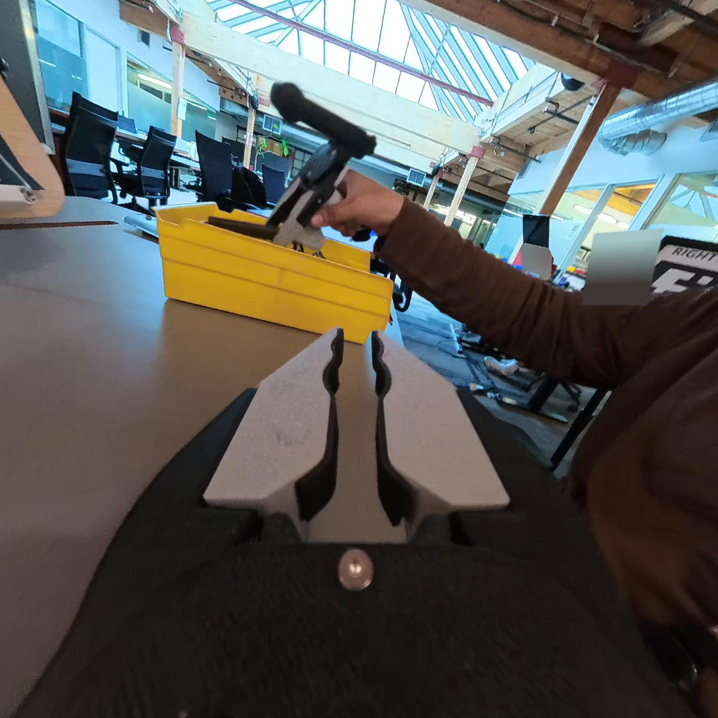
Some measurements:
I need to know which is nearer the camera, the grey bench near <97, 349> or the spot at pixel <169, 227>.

grey bench near <97, 349>

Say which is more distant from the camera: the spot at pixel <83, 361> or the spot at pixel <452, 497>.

spot at pixel <83, 361>

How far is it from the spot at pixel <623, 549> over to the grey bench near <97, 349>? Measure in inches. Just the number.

18.4

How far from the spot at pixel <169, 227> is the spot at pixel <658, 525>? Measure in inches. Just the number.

21.1

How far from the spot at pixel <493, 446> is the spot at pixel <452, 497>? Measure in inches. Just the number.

0.8

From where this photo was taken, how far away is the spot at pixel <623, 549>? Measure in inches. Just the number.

9.7

